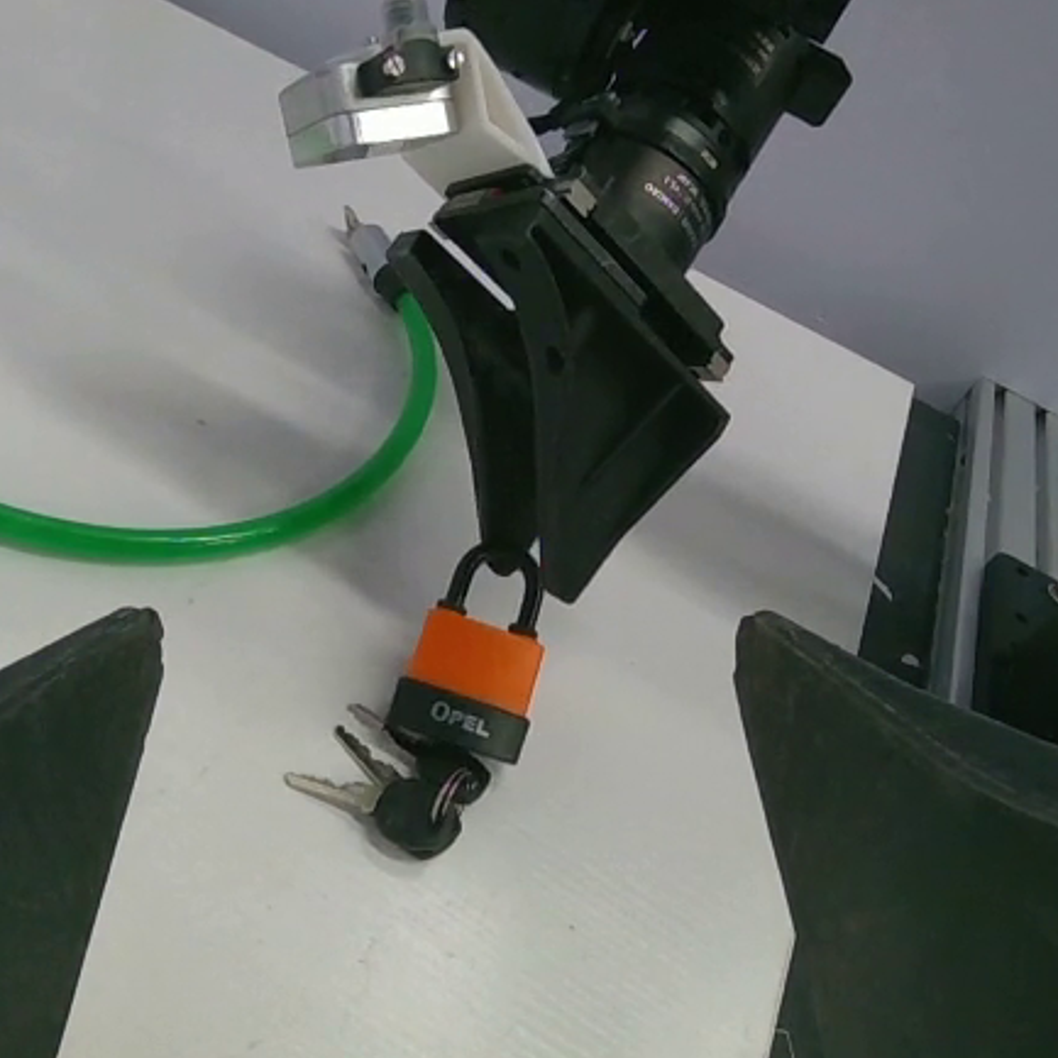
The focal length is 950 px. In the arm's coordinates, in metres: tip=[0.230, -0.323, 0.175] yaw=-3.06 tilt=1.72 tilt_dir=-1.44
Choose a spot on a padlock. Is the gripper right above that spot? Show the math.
Padlock: pixel (465, 692)
Where the gripper would land: (272, 1018)
Gap right in the picture: about 0.044 m
Gap up in the picture: about 0.097 m
Picture right, in the arm's axes = (cos(yaw), sin(yaw)) = (cos(-3.06), sin(-3.06)) = (-0.997, -0.082)
Picture up, in the arm's axes = (-sin(yaw), cos(yaw)) = (0.082, -0.997)
Move = gap right * picture right + gap up * picture up = 0.044 * (-0.997, -0.082) + 0.097 * (0.082, -0.997) = (-0.036, -0.100) m
Target = tip + move = (0.230, -0.323) + (-0.036, -0.100) = (0.194, -0.423) m
Distance to move = sqrt((-0.036)^2 + (-0.100)^2) = 0.106 m
Lined up (within 0.02 m)? 0.106 >= 0.02, so no
